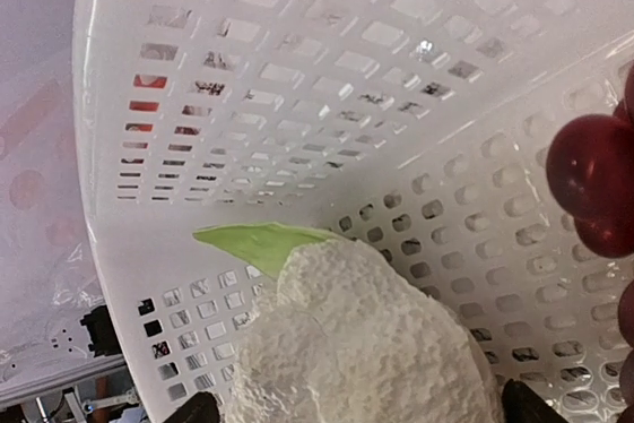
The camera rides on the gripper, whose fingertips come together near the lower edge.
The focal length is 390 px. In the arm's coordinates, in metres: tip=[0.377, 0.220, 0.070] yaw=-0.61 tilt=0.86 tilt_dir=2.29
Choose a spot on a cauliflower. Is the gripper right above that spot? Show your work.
Cauliflower: at (362, 379)
Where the gripper would land: (356, 413)
Gap right in the picture ≈ 0.004 m
Gap up in the picture ≈ 0.016 m
Picture right, in the arm's axes = (cos(yaw), sin(yaw)) = (cos(-0.61), sin(-0.61)) = (0.820, -0.573)
Picture up, in the arm's axes = (-sin(yaw), cos(yaw)) = (0.573, 0.820)
Move = gap right × picture right + gap up × picture up = 0.004 × (0.820, -0.573) + 0.016 × (0.573, 0.820) = (0.012, 0.011) m
Goal = tip + move = (0.377, 0.220) + (0.012, 0.011) = (0.389, 0.231) m
Length of the move = √(0.012² + 0.011²) = 0.016 m
Lined up (within 0.02 m)? 0.016 < 0.02, so yes
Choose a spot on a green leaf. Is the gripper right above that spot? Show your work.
Green leaf: at (254, 244)
Where the gripper would land: (356, 413)
Gap right in the picture ≈ -0.062 m
Gap up in the picture ≈ 0.030 m
Picture right, in the arm's axes = (cos(yaw), sin(yaw)) = (cos(-0.61), sin(-0.61)) = (0.820, -0.573)
Picture up, in the arm's axes = (-sin(yaw), cos(yaw)) = (0.573, 0.820)
Move = gap right × picture right + gap up × picture up = -0.062 × (0.820, -0.573) + 0.030 × (0.573, 0.820) = (-0.034, 0.060) m
Goal = tip + move = (0.377, 0.220) + (-0.034, 0.060) = (0.343, 0.280) m
Length of the move = √((-0.034)² + 0.060²) = 0.069 m
Lined up (within 0.02 m)? 0.069 ≥ 0.02, so no
